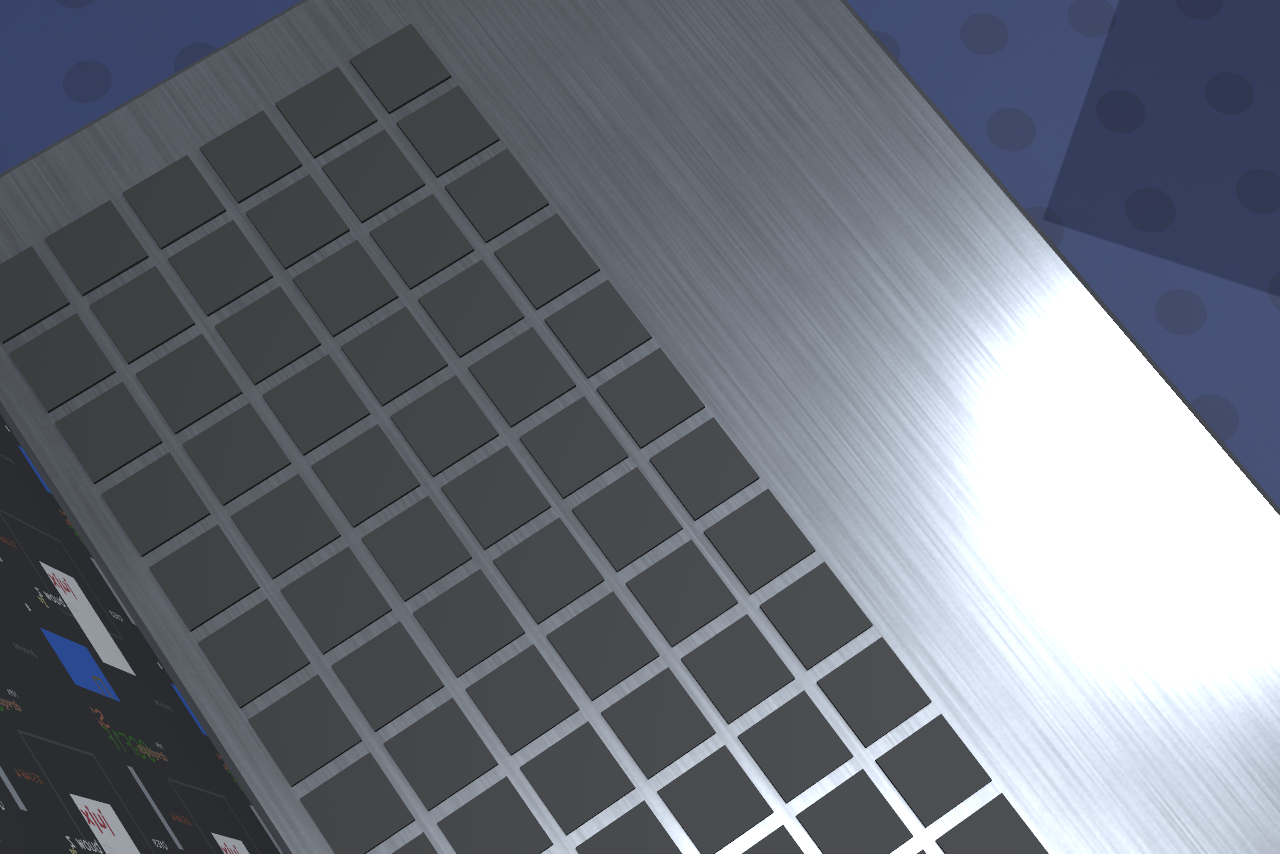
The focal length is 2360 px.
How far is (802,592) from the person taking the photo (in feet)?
1.531

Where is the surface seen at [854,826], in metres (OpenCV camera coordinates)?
(0.041, 0.076, 0.449)

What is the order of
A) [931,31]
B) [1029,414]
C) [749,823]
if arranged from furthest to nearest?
[931,31] > [1029,414] > [749,823]

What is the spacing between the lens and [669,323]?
490 millimetres

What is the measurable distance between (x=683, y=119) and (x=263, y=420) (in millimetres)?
111

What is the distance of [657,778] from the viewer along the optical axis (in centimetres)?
45.3

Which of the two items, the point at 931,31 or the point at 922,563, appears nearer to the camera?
the point at 922,563

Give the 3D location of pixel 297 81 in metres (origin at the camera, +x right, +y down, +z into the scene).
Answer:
(-0.074, -0.075, 0.512)

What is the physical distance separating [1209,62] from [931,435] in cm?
11.7

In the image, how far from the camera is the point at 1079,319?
490mm

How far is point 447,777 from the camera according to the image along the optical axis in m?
0.453

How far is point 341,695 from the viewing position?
1.509 ft

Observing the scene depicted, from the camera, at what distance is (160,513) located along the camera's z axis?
0.473 metres

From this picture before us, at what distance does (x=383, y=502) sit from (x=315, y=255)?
5.8 centimetres

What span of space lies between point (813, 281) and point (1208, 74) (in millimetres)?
108

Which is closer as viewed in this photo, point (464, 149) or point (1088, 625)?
point (1088, 625)

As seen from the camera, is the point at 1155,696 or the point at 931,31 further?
the point at 931,31

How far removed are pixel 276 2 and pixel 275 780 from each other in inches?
7.21

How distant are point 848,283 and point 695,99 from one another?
0.054 m

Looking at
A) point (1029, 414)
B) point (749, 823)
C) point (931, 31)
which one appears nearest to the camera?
point (749, 823)

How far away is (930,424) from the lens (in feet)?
1.579

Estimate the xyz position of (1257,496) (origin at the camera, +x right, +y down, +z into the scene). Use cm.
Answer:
(12.5, 1.4, 47.5)

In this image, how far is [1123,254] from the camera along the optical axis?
509 millimetres
